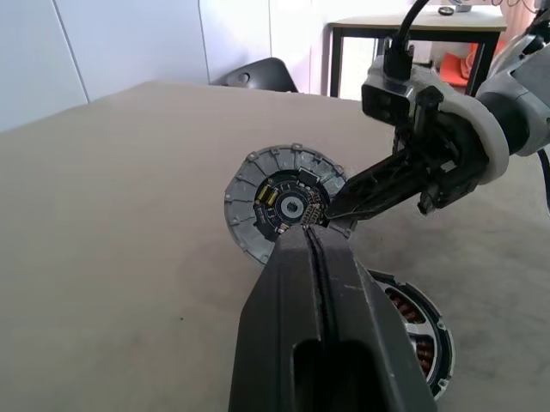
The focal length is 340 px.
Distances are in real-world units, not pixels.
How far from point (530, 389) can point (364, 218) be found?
0.124 metres

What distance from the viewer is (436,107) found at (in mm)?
207

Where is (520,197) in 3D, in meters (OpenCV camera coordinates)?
(0.235, -0.011, 0.321)

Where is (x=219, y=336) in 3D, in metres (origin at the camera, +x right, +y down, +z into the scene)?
(-0.033, 0.077, 0.205)

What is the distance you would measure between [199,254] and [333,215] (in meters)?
0.109

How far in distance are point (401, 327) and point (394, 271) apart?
0.194 m

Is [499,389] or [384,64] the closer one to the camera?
[499,389]

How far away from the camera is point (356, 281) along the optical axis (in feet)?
0.224

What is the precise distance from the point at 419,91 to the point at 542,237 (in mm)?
168

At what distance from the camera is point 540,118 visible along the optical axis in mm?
207

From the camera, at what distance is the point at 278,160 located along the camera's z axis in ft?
0.708

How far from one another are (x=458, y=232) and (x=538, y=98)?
0.116m

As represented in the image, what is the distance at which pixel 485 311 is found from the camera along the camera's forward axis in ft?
0.705

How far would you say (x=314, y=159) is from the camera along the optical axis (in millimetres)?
223

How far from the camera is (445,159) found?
0.208m

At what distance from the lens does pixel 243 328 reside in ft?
0.212

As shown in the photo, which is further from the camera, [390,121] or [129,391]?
[390,121]

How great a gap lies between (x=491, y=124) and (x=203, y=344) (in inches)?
8.39

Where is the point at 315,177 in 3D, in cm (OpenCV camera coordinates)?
(2.7, -2.1, 22.2)

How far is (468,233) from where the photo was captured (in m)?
0.279
